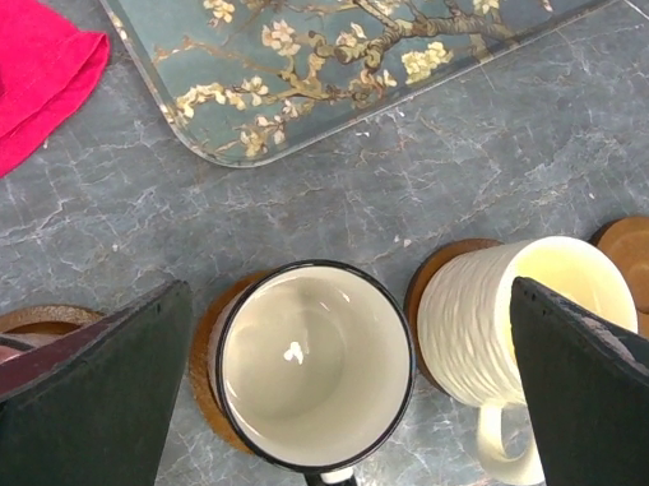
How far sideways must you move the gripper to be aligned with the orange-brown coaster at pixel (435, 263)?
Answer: right: 56 millimeters
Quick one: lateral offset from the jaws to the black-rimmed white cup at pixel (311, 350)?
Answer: left: 23 millimeters
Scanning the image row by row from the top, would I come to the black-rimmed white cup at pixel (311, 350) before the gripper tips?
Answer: no
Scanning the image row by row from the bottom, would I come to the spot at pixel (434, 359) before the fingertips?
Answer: yes
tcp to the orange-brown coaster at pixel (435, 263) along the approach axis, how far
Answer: 130 millimeters
